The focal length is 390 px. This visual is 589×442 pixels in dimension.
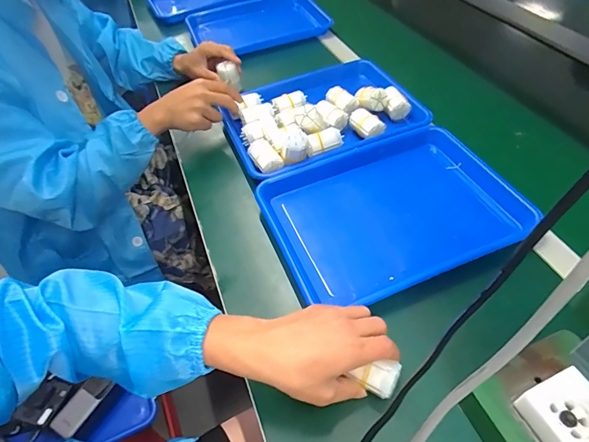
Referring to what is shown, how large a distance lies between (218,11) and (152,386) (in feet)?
3.341

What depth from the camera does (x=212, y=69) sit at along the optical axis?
81.2 centimetres

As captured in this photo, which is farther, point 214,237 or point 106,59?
point 106,59

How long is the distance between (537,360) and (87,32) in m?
0.975

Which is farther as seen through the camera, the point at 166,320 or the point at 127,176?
the point at 127,176

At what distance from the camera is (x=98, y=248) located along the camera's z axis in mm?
767

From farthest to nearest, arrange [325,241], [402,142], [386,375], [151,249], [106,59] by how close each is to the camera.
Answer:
[106,59], [151,249], [402,142], [325,241], [386,375]

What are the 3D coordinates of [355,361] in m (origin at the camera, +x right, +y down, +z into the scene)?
(0.055, 0.127, 0.350)

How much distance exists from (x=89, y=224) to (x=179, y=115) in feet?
0.780

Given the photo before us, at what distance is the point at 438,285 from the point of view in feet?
1.491

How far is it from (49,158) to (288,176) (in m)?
0.360

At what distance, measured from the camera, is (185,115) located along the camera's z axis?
63.7 cm

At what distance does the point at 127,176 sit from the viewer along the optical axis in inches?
25.14

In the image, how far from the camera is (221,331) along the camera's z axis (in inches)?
13.94

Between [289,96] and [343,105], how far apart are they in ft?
0.336

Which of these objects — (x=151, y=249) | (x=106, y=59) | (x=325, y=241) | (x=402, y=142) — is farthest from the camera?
(x=106, y=59)

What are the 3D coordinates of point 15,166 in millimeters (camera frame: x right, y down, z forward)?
(-399, -78, 553)

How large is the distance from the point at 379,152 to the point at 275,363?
408 mm

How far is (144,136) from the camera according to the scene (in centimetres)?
62.9

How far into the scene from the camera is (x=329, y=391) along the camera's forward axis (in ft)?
1.149

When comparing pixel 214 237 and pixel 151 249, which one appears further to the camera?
pixel 151 249

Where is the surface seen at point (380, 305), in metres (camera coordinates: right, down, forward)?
(0.100, 0.098, 0.445)

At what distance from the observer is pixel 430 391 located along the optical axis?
39.2cm
